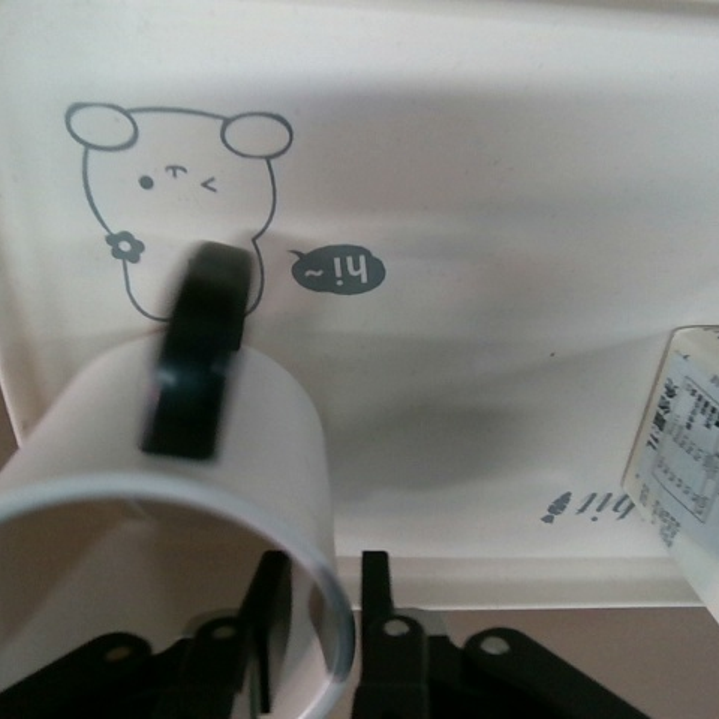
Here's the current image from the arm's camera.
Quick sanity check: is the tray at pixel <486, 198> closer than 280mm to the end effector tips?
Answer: Yes.
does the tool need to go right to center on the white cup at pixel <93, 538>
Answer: No.
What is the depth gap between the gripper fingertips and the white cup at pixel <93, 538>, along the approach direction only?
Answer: 1.1in.
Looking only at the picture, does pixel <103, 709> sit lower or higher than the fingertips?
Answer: Lower.
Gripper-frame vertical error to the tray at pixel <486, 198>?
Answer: Up: 4.3in.
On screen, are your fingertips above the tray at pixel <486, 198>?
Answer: No.
